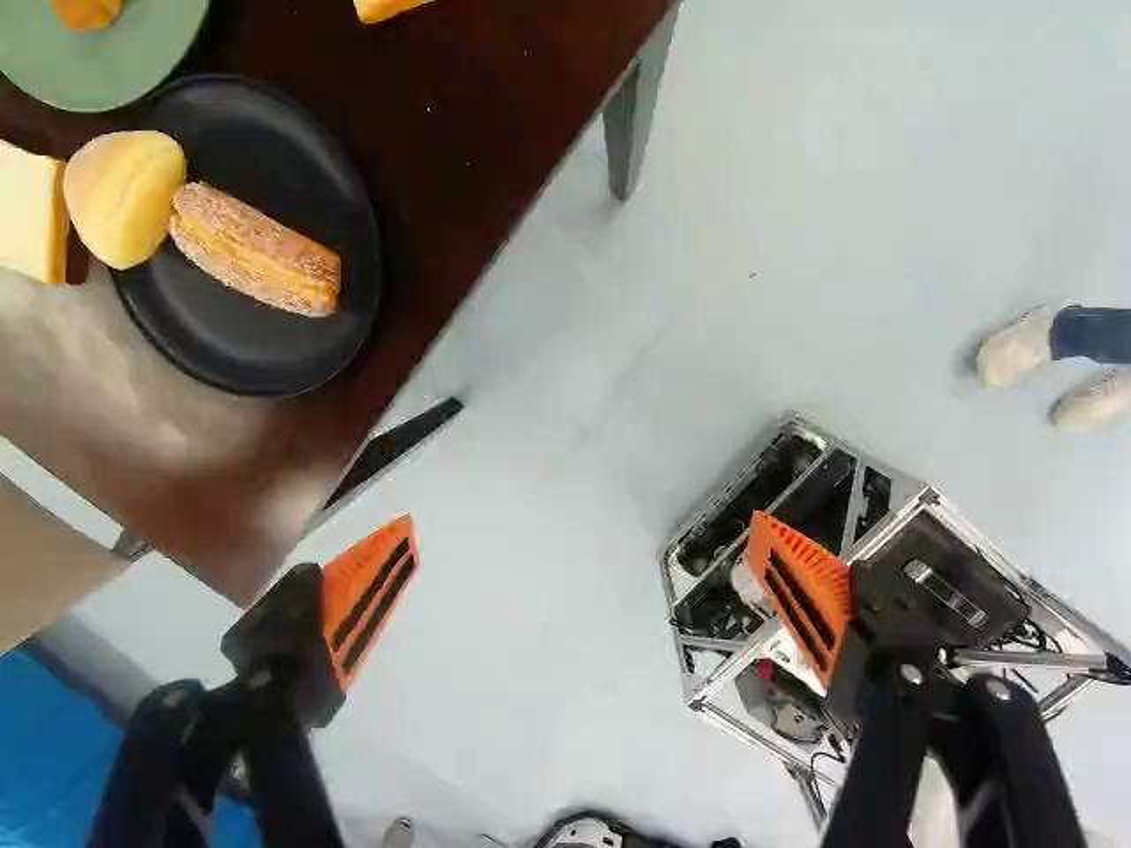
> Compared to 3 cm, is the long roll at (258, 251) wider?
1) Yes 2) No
1
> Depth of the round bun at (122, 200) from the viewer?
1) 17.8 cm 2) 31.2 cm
2
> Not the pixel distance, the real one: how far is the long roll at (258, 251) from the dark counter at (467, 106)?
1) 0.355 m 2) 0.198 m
2
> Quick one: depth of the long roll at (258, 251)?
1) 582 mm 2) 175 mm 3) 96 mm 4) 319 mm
4
